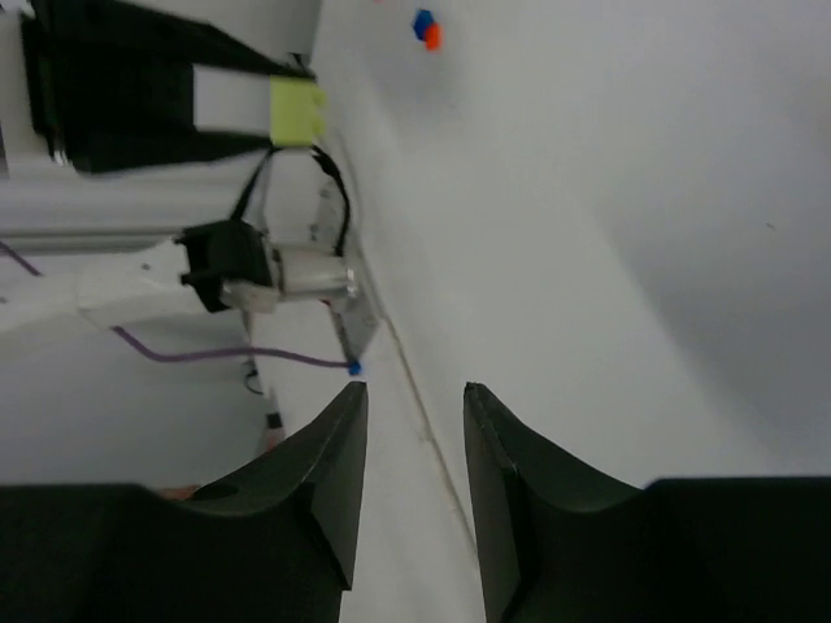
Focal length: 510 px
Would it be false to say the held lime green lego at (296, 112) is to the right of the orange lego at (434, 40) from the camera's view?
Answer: yes
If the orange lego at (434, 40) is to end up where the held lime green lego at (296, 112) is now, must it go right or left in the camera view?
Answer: left
